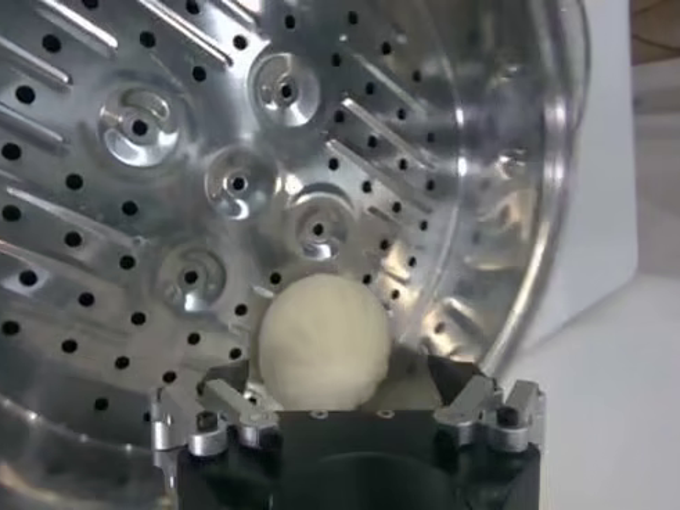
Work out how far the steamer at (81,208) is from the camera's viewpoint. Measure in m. 0.196
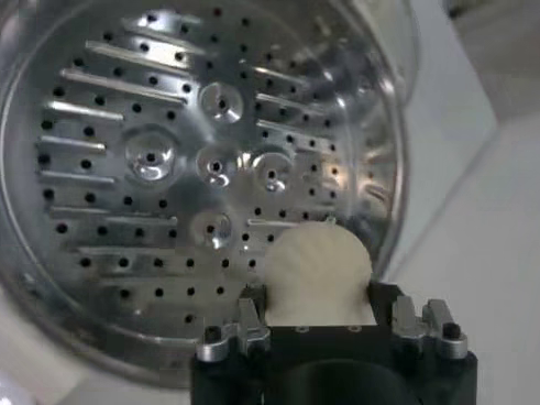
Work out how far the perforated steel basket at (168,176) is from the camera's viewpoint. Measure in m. 0.292
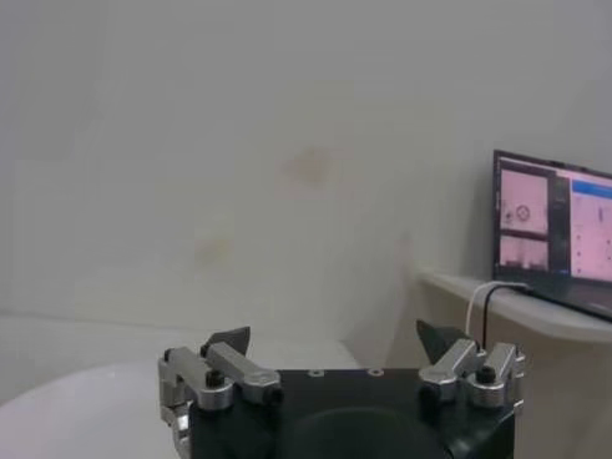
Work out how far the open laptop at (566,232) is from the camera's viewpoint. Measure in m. 0.800
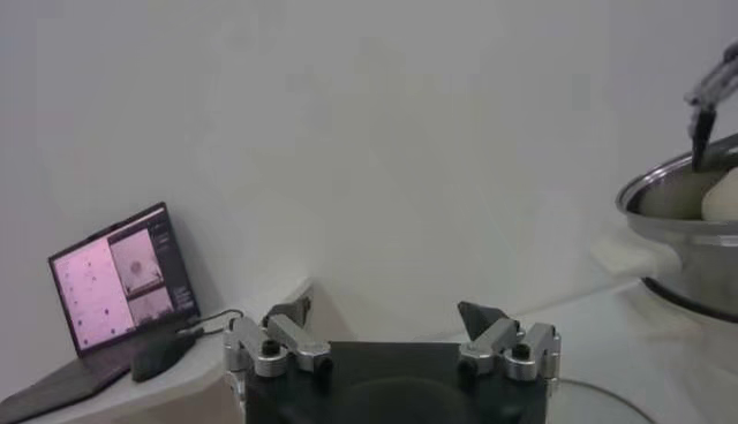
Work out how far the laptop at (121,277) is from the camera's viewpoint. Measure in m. 0.837
